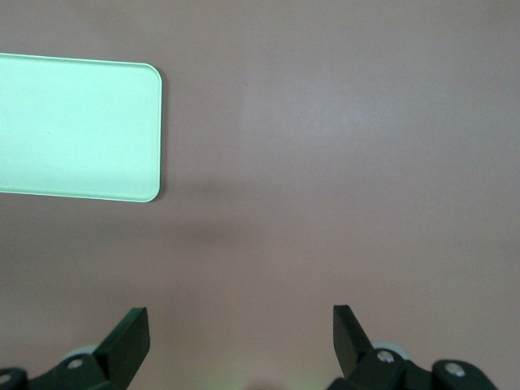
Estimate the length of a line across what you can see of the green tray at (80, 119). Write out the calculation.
Real span ≈ 27.0 cm
Edges: (74, 197), (84, 59)
Apparent span = √((84 - 74)² + (197 - 59)²) = 138 px
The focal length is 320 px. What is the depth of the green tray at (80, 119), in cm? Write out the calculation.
Distance from the camera = focal length · real span / apparent span = 320 · 27.0 / 138 = 62.6 cm
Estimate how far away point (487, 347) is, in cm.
68.3
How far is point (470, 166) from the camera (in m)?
0.61
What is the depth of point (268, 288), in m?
0.67
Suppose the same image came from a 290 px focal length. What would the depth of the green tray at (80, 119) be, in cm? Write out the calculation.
Distance from the camera = focal length · real span / apparent span = 290 · 27.0 / 138 = 56.7 cm
